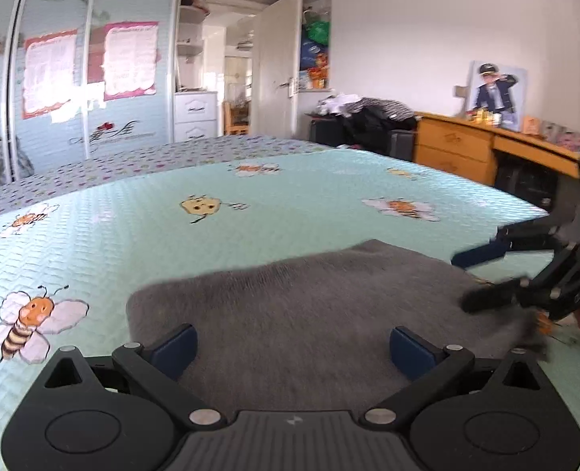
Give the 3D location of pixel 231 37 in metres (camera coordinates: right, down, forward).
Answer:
(-1.016, -3.477, 4.330)

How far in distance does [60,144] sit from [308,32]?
235.9 centimetres

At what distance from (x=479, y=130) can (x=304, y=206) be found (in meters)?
1.25

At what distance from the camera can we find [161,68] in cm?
191.2

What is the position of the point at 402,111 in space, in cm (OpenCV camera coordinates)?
(73.3, -83.6, 177.2)

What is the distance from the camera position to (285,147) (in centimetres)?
121.8

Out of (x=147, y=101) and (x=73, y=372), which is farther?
(x=147, y=101)

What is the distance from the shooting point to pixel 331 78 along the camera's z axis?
2492 millimetres

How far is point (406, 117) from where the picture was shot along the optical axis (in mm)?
1770

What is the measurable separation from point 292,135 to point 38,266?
103.56 inches

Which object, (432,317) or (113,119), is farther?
(113,119)

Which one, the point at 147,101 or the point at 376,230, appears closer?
the point at 376,230

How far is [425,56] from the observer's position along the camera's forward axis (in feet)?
5.79

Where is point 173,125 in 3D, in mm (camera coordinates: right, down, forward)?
(-926, -890, 2170)

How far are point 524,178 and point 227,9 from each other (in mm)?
3251

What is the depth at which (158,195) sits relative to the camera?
548 millimetres

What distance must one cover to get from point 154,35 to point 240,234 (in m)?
2.29

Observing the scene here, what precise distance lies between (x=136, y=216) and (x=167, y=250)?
15.4 cm

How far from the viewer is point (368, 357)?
0.14m

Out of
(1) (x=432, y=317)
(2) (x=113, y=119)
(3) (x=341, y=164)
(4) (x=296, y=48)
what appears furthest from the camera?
(4) (x=296, y=48)

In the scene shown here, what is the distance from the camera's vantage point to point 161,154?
1.10m

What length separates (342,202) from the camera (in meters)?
0.54

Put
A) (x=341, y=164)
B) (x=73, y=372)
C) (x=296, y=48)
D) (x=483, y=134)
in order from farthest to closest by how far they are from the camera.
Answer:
(x=296, y=48), (x=483, y=134), (x=341, y=164), (x=73, y=372)
